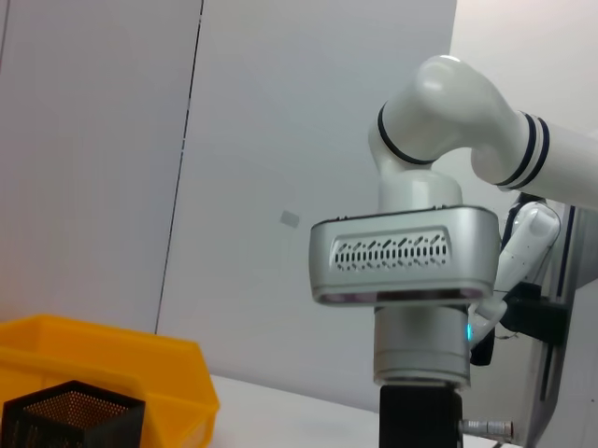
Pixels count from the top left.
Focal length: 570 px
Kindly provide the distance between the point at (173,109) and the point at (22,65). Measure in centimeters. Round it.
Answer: 33 cm
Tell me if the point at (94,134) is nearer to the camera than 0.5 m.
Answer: No
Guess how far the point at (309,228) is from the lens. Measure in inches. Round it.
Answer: 35 in
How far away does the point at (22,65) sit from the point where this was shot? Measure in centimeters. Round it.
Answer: 58 cm
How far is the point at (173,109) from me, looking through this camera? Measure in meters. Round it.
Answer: 0.89 m
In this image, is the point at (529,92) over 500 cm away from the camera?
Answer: No
